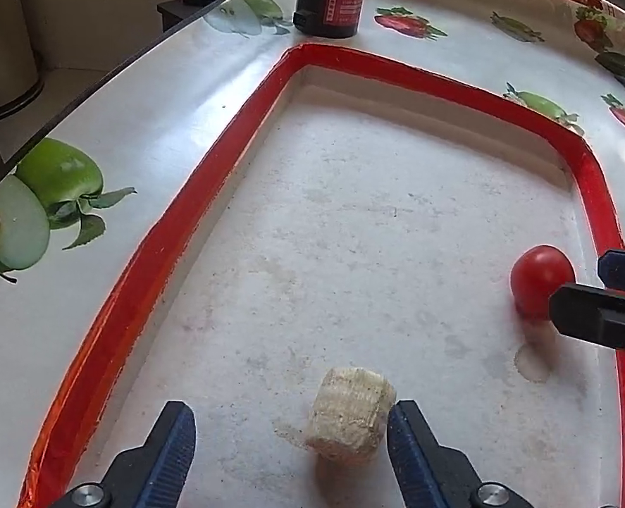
> What's the depth to point <621, 151>?
Options: 3.3 centimetres | 14.8 centimetres | 31.5 centimetres | 7.0 centimetres
31.5 centimetres
> How far are the red-rimmed tray @ <199, 229> and point <621, 151> from each other?
Options: 36.5 centimetres | 258.8 centimetres | 70.1 centimetres | 134.7 centimetres
36.5 centimetres
> What distance is the red-rimmed tray @ <199, 229> from the camera at?
Options: 9.2 centimetres | 18.5 centimetres
18.5 centimetres
> Is point <125, 338> nearer to the camera than point <430, 481>, or the other way round?
Options: point <125, 338> | point <430, 481>
point <430, 481>
